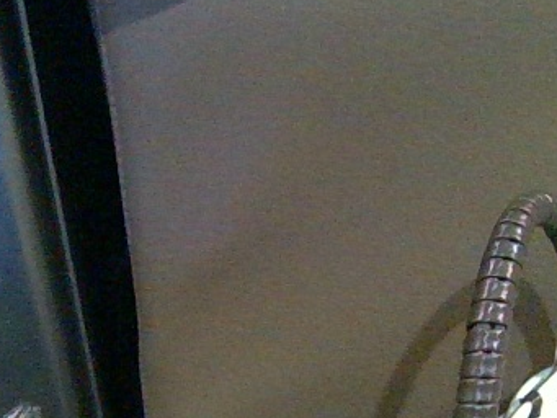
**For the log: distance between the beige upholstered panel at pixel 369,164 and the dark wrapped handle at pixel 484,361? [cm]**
11.9 cm.

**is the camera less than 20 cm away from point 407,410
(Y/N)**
N.

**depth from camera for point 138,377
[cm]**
34.6 cm.

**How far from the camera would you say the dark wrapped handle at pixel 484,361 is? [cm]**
17.7 cm.

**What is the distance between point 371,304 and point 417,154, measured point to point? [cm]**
7.7 cm.

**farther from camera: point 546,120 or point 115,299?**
Point 115,299.

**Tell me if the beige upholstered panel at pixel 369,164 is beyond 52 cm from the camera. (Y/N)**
N.

